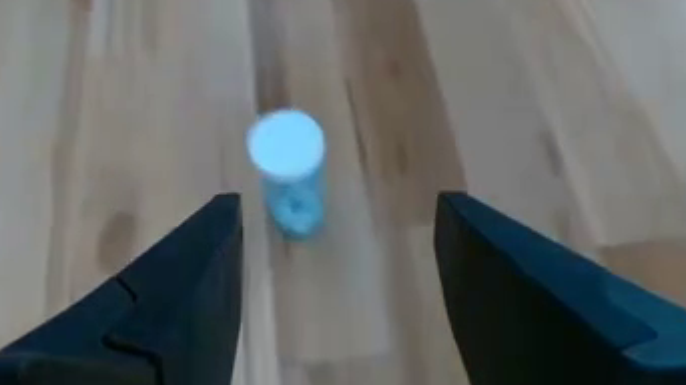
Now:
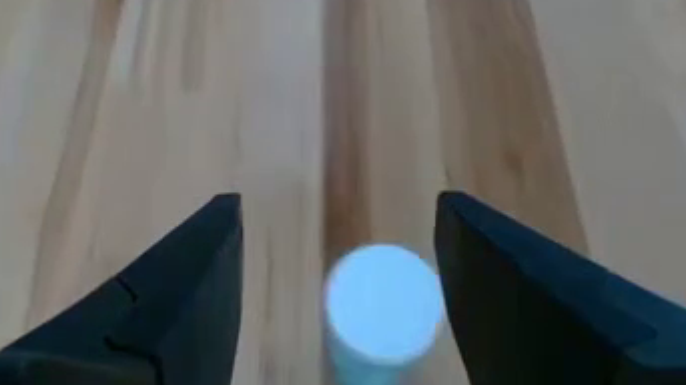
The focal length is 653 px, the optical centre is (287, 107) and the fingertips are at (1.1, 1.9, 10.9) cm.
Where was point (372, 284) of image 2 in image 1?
[283, 133]
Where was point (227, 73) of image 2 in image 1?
[179, 37]
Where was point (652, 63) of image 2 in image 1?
out of view
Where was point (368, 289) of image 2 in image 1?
[279, 138]
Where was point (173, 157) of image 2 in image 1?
[146, 105]
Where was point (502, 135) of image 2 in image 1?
[385, 54]
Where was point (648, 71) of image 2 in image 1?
out of view
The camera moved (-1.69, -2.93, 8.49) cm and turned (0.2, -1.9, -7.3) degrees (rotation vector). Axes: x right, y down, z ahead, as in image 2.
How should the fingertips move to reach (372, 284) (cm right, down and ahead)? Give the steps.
Same point in image 1: (283, 133)
Lens distortion: small
With the camera's turn undone = (283, 133) rotated by (-0.2, 1.9, 7.3) degrees = (301, 136)
Shift in y = 136 − 284 = -148 px
Pixels from centre = 136 − 107 = 29 px
Depth = (focal length × move down − pixels from centre × move ahead) ÷ shift = (653 × (-2.93) − 29 × 8.49) ÷ (-148) = (-1913.29 − 246.21) ÷ (-148) = -2159.5 ÷ (-148) = 14.6 cm
Right of the camera = (x − centre x) × depth ÷ focal length = (372 − 287) × 14.6 ÷ 653 = 1.9 cm
Down from the camera = (y − centre y) × depth ÷ focal length = (284 − 107) × 14.6 ÷ 653 = 4.0 cm
Offset = (right, down, depth) − fingertips = (1.9, 4.0, 14.6) − (1.1, 1.9, 10.9) = (0.8, 2.1, 3.7) cm
Would the fingertips close on that exact spot? no
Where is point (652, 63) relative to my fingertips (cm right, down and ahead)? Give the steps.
Same point in image 1: out of view, so can't triangulate
Depth ≈ 25.8 cm
Right of the camera = (x − centre x) × depth ÷ focal length = (652 − 287) × 25.8 ÷ 653 = 14.4 cm
Down from the camera = (y − centre y) × depth ÷ focal length = (63 − 107) × 25.8 ÷ 653 = -1.7 cm
Offset = (right, down, depth) − fingertips = (14.4, -1.7, 25.8) − (1.1, 1.9, 10.9) = (13.3, -3.6, 14.9) cm
Would the fingertips close on that exact spot? no
